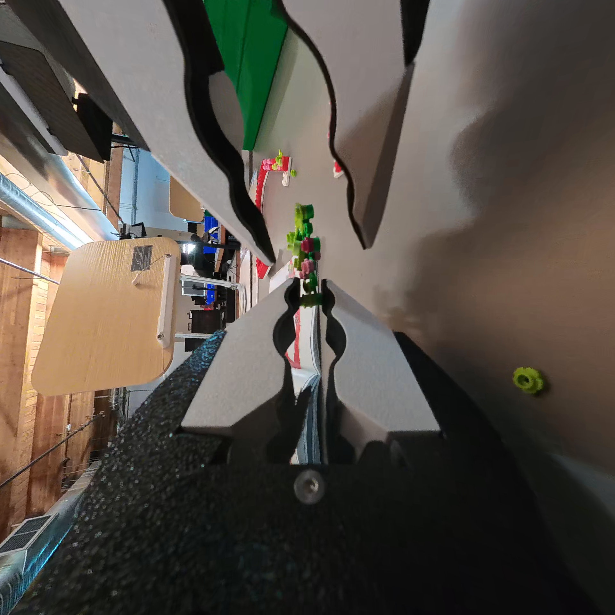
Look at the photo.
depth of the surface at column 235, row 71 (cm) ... 39
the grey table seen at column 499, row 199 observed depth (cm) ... 9
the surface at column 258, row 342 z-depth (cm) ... 9
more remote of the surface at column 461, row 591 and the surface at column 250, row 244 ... surface at column 250, row 244
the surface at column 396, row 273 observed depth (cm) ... 14
